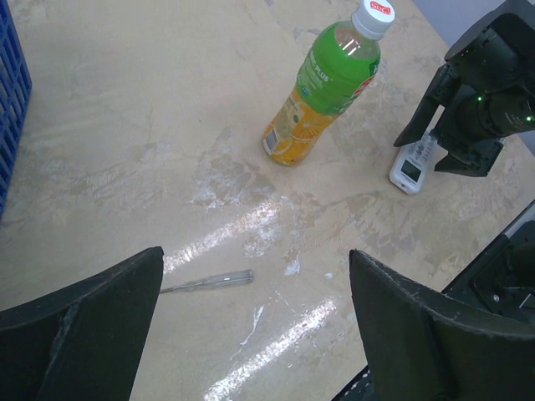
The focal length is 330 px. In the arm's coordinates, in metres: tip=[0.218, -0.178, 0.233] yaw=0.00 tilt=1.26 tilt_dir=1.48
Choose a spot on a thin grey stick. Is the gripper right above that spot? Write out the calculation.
Thin grey stick: pixel (208, 281)
Going straight down, the gripper lands at: (203, 306)
Gap right in the picture: about 0.003 m
Gap up in the picture: about 0.025 m
Picture right, in the arm's axes = (cos(yaw), sin(yaw)) = (cos(0.00), sin(0.00)) = (1.000, 0.000)
Picture up, in the arm's axes = (-sin(yaw), cos(yaw)) = (0.000, 1.000)
Move = gap right * picture right + gap up * picture up = 0.003 * (1.000, 0.000) + 0.025 * (0.000, 1.000) = (0.003, 0.025) m
Goal = tip + move = (0.218, -0.178) + (0.003, 0.025) = (0.221, -0.153) m
Distance to move = sqrt(0.003^2 + 0.025^2) = 0.025 m
Lined up (within 0.02 m)? 0.025 >= 0.02, so no
